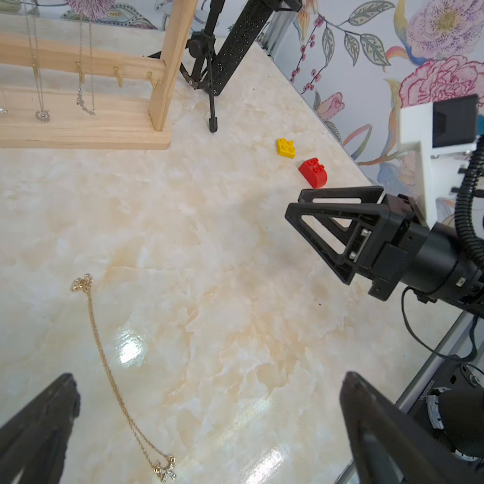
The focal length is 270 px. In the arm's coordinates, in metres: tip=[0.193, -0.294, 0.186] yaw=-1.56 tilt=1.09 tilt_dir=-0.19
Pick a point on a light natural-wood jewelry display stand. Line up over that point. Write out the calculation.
Light natural-wood jewelry display stand: at (61, 134)
Going straight down, the gripper lands at: (137, 411)
Gap right in the picture ≈ -0.132 m
Gap up in the picture ≈ 0.267 m
Picture right, in the arm's axes = (cos(yaw), sin(yaw)) = (cos(-1.56), sin(-1.56)) = (0.011, -1.000)
Picture up, in the arm's axes = (-sin(yaw), cos(yaw)) = (1.000, 0.011)
Move = gap right × picture right + gap up × picture up = -0.132 × (0.011, -1.000) + 0.267 × (1.000, 0.011) = (0.266, 0.135) m
New position = tip + move = (0.193, -0.294) + (0.266, 0.135) = (0.459, -0.159) m
Distance to move = √(0.266² + 0.135²) = 0.298 m
Already lined up (within 0.02 m)? 0.298 ≥ 0.02, so no
